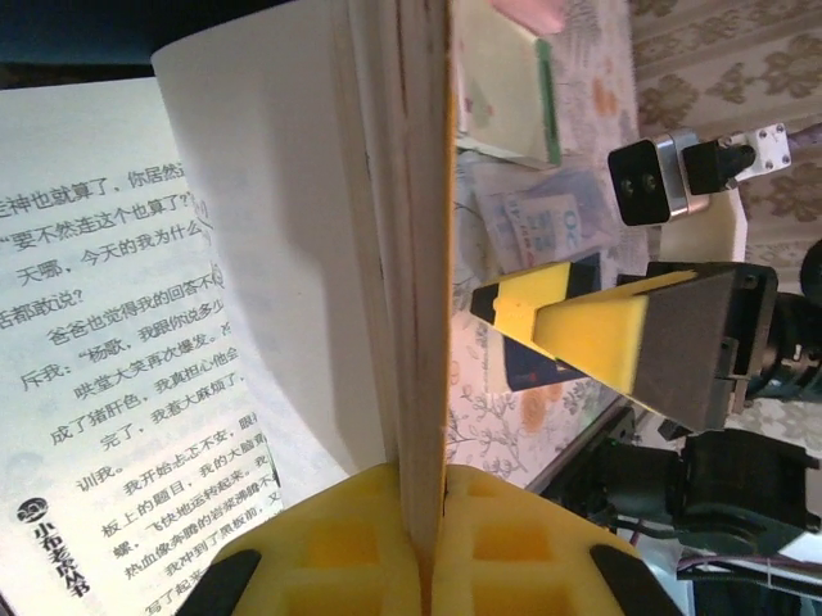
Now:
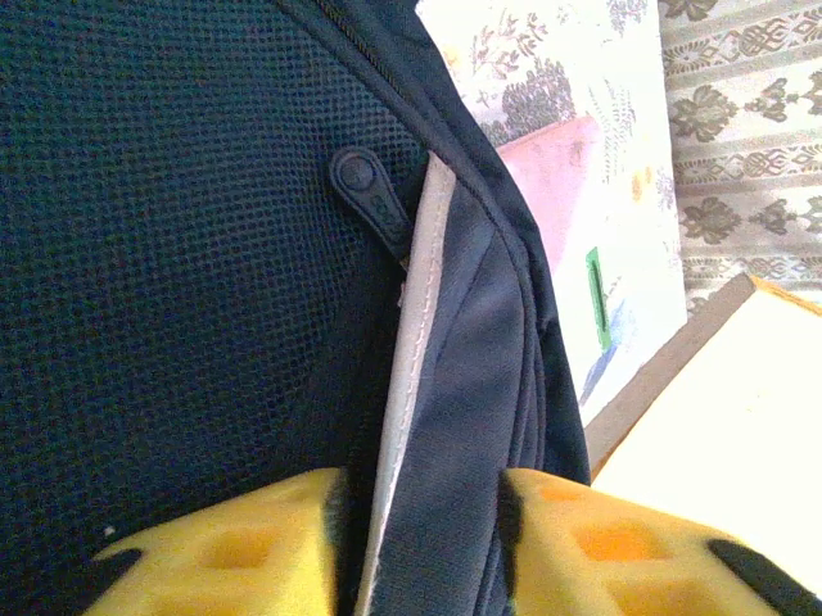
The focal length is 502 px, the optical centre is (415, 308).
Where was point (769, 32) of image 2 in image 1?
[726, 22]
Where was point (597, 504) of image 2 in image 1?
on the gripper
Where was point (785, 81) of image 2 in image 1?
[742, 65]
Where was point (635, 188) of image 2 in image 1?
[598, 96]
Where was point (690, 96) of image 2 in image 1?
[656, 85]
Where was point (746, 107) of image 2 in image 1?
[708, 92]
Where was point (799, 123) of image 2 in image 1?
[757, 104]
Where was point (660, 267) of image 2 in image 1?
hidden
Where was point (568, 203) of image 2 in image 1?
out of view
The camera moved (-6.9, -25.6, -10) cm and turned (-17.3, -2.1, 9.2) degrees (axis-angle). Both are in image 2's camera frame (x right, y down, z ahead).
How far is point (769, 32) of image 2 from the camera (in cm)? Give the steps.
Match in image 1: (726, 22)
Lens distortion: small
Corrected for the turn = (726, 22) rotated by (17.3, 2.1, -9.2) degrees = (770, -314)
Shift in y = -314 - 32 = -346 px
Pixels from centre = -314 - 308 = -622 px
Depth = (focal length · move down - pixels from centre · move ahead) / shift = (502 · (-25.6) - (-622) · (-10)) / (-346) = (-12851.2 - 6220) / (-346) = -19071.2 / (-346) = 55.1 cm
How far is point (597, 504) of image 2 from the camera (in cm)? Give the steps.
Match in image 1: it moves with the camera, so can't triangulate
Depth by eye ≈ 7.3 cm
